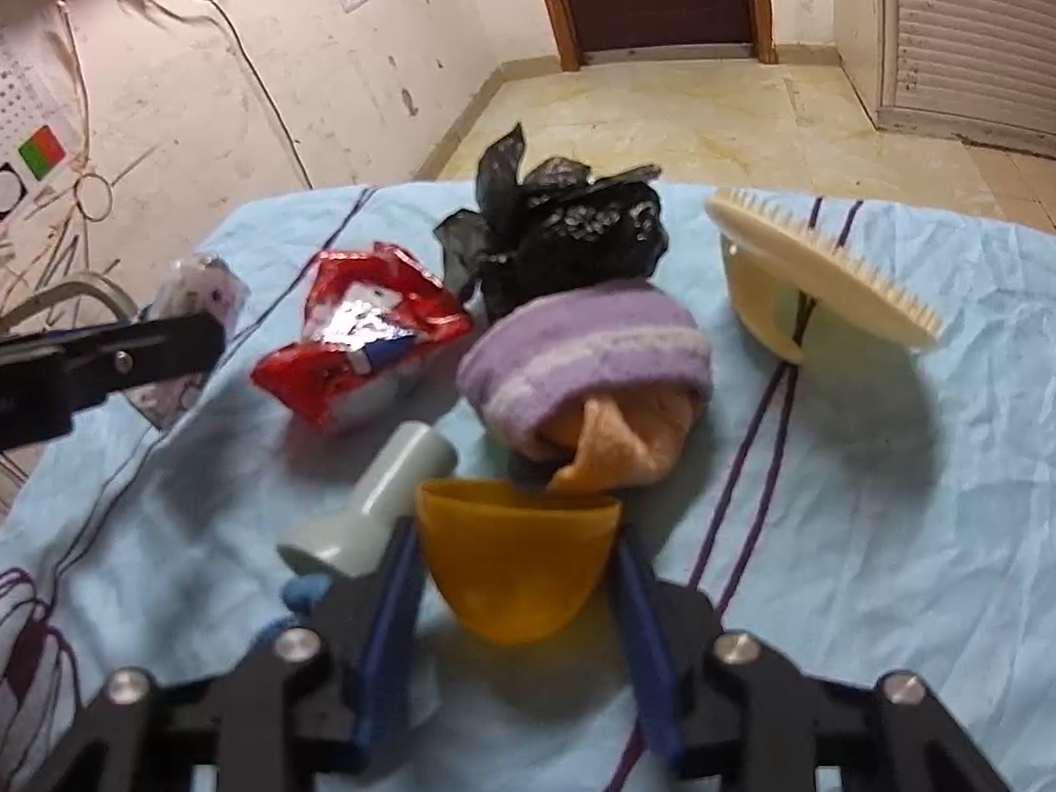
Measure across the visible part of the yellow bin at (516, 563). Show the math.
Real size ~ 3.5 cm
Edges: (423, 550), (600, 577)
Size in the image = sqrt((600 - 423)**2 + (577 - 550)**2) = 179 px
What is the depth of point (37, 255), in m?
0.664
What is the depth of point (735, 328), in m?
0.159
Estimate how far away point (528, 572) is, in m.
0.103
